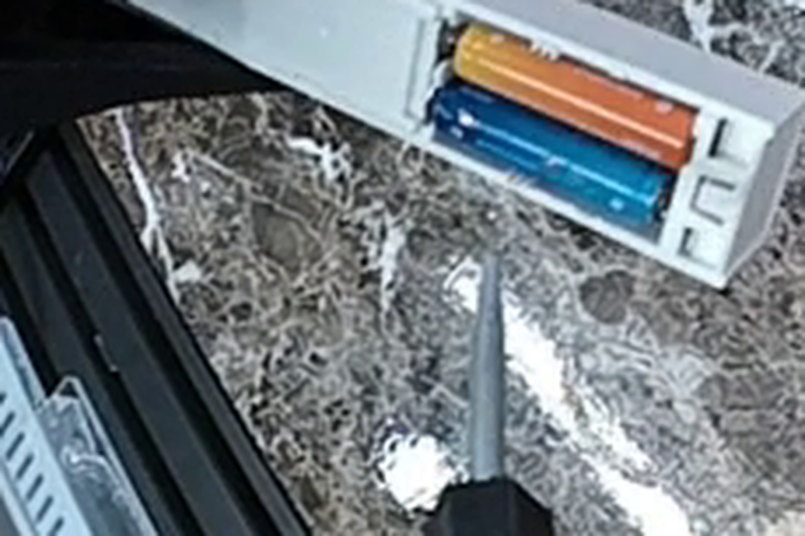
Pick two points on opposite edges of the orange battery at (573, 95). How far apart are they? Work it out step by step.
Real span: about 4.3 cm
Endpoints: (455, 47), (692, 143)
Span in the image = sqrt((692 - 455)^2 + (143 - 47)^2) = 256 px
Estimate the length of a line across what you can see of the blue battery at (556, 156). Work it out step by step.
Real span: about 4.3 cm
Endpoints: (434, 97), (658, 206)
Span in the image = sqrt((658 - 434)^2 + (206 - 97)^2) = 249 px
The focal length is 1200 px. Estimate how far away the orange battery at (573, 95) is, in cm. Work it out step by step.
Distance = focal length * real span / span in the image = 1200 * 4.3 / 256 = 20.2 cm
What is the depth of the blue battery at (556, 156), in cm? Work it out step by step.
Distance = focal length * real span / span in the image = 1200 * 4.3 / 249 = 20.7 cm
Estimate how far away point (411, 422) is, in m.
0.363
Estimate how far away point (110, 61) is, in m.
0.221
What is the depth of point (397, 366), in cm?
37.0
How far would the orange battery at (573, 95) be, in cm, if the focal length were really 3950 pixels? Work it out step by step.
Distance = focal length * real span / span in the image = 3950 * 4.3 / 256 = 66.3 cm
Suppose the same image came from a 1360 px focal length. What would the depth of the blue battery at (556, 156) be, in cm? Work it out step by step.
Distance = focal length * real span / span in the image = 1360 * 4.3 / 249 = 23.5 cm
